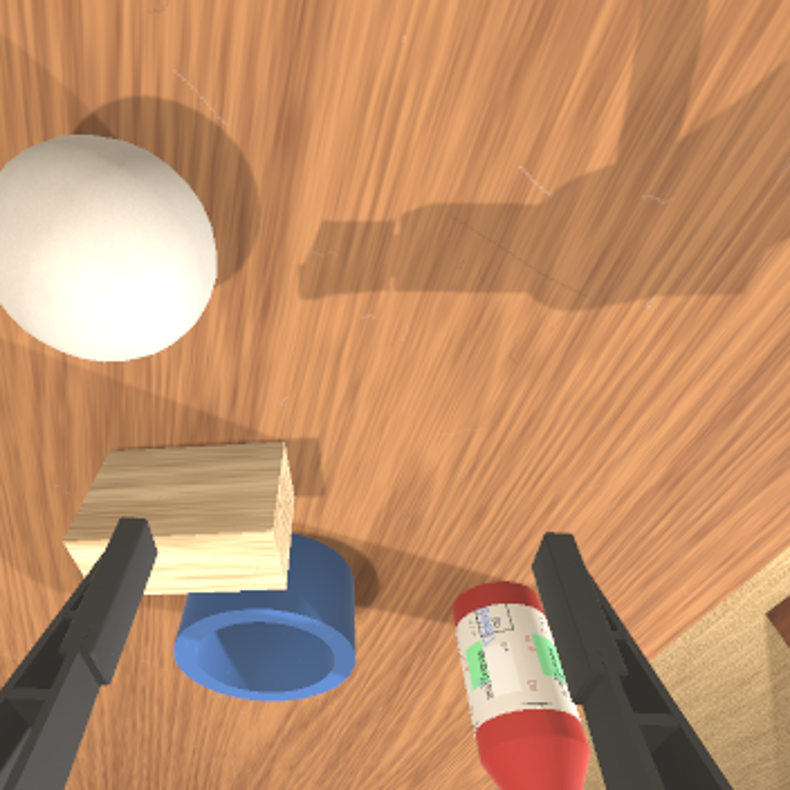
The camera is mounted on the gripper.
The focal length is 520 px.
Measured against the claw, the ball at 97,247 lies left.
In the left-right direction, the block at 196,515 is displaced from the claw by 6.3 cm to the left.
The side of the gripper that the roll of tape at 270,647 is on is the left.
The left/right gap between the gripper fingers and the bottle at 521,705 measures 9.1 cm to the right.
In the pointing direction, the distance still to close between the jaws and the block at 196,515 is 6.6 cm.
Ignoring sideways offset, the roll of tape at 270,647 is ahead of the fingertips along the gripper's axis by 8.7 cm.
